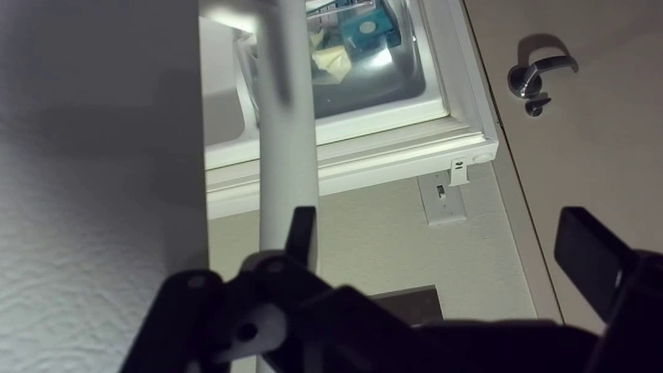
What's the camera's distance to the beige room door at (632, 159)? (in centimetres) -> ~83.4 cm.
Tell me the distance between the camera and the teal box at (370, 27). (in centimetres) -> ~54.3 cm.
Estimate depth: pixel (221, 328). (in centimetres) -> ~11.2 cm.
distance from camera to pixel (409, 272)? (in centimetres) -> ~80.0 cm.
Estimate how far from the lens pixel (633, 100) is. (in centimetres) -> ~87.5 cm.
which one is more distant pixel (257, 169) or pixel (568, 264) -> Pixel (257, 169).
